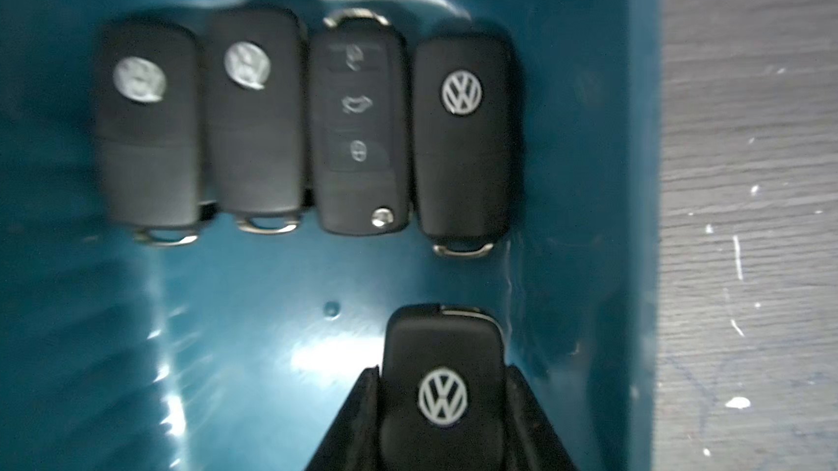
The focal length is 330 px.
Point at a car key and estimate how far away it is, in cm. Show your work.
Pixel: (357, 79)
Edges: (311, 123), (406, 120)
Apparent size = sqrt((406 - 311)^2 + (123 - 120)^2) = 95 px
Actual size ≈ 2.7 cm
Distance = focal length * actual size / apparent size = 330 * 2.7 / 95 = 9.4 cm
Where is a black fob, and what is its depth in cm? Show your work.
Pixel: (442, 434)
Edges: (379, 395), (504, 395)
Apparent size = 504 - 379 = 125 px
Actual size ≈ 2.7 cm
Distance = focal length * actual size / apparent size = 330 * 2.7 / 125 = 7.1 cm
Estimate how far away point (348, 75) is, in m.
0.09
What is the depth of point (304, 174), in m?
0.10
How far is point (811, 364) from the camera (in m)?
0.13
